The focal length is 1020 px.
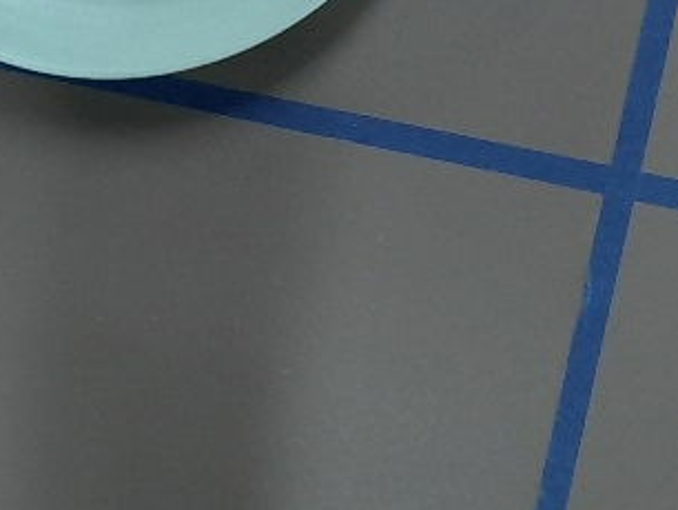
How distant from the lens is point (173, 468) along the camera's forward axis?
0.37 m

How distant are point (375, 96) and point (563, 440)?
13.6cm

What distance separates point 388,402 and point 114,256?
0.11 m

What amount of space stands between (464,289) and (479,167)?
0.141 ft

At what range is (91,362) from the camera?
367 millimetres

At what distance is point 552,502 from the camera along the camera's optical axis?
0.37m

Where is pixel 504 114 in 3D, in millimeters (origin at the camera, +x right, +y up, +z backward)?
(57, 49, -361)

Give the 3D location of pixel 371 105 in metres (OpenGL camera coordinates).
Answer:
(0.011, 0.053, -0.360)

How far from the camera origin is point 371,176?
36.3 centimetres

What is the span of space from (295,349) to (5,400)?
108 millimetres

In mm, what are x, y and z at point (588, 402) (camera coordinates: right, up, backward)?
(85, -50, -371)

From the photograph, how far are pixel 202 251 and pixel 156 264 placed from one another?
1.8 centimetres

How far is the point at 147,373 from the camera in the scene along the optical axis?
0.37 meters

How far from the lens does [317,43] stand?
0.36 metres

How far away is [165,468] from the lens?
37.1 centimetres

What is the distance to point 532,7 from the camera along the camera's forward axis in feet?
1.18

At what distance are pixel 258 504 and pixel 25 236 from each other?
0.13 meters

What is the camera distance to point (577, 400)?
1.216 ft
